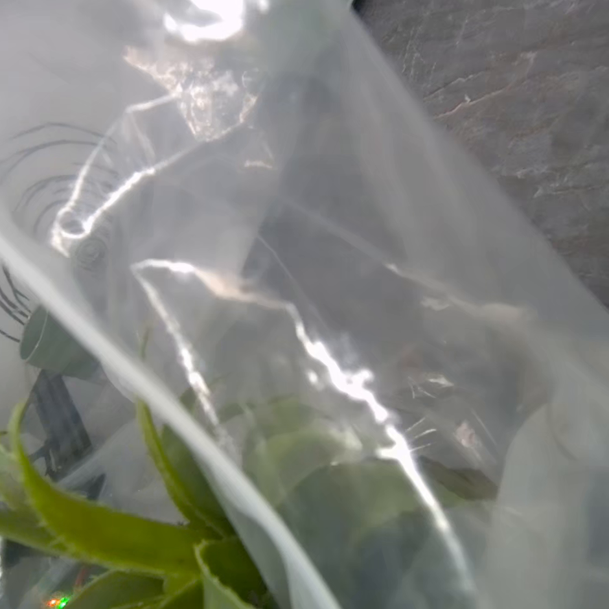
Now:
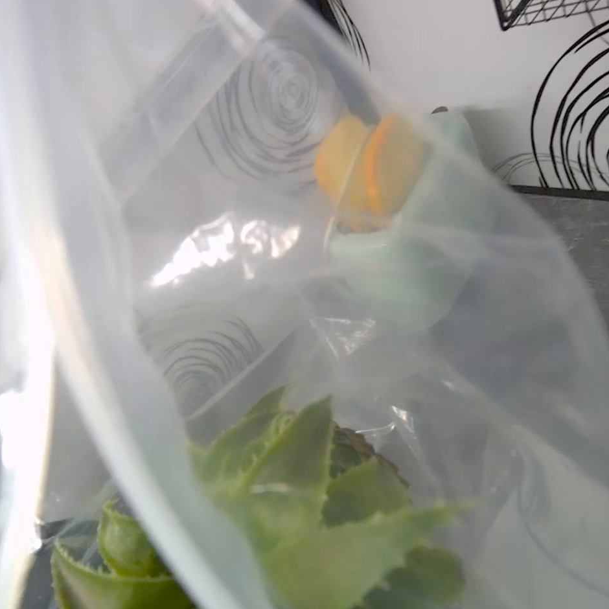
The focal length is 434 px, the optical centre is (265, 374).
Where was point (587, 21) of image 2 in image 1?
out of view
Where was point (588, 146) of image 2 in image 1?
out of view
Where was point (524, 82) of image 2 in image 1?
out of view
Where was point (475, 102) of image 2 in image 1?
out of view
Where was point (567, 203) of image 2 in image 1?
out of view
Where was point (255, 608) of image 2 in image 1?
moved
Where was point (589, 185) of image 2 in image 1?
out of view
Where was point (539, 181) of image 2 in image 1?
out of view
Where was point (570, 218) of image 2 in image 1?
out of view
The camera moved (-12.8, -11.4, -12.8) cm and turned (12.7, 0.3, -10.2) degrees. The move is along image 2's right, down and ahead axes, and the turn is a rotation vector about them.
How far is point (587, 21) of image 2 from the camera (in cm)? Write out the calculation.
In image 1: out of view, so can't triangulate
Depth: about 44.7 cm
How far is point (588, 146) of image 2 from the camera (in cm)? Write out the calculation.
In image 1: out of view, so can't triangulate
Depth: about 54.3 cm
